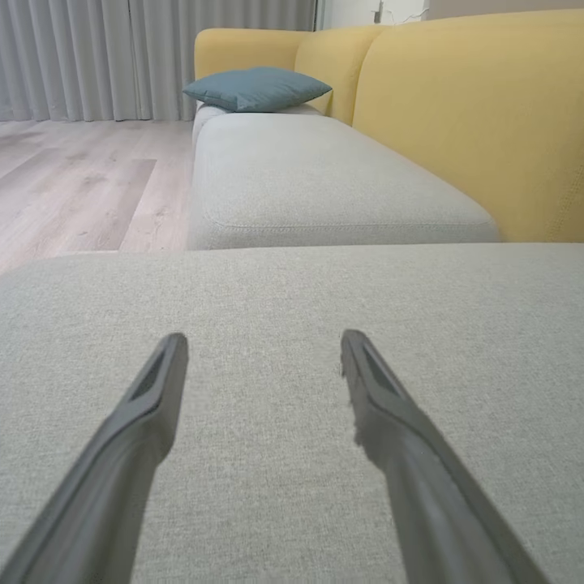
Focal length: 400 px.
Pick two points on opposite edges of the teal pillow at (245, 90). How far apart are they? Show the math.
Real size ≈ 60.5 cm
Edge pixels: (188, 94), (326, 85)
Apparent size = sqrt((326 - 188)^2 + (94 - 85)^2) = 138 px
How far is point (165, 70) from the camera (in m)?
3.264
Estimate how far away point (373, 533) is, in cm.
20.3
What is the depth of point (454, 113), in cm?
90.3
